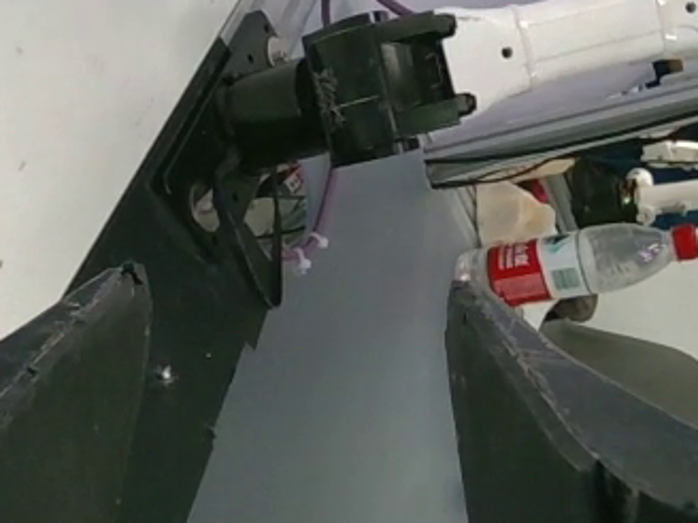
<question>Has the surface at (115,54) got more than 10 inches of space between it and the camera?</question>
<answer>Yes.</answer>
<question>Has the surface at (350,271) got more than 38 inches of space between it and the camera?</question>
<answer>No.</answer>
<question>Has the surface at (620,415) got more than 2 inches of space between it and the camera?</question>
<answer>Yes.</answer>
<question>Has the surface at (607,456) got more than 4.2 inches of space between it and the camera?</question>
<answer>No.</answer>
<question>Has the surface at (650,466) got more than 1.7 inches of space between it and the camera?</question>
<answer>Yes.</answer>
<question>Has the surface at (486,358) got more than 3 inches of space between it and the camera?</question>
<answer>Yes.</answer>
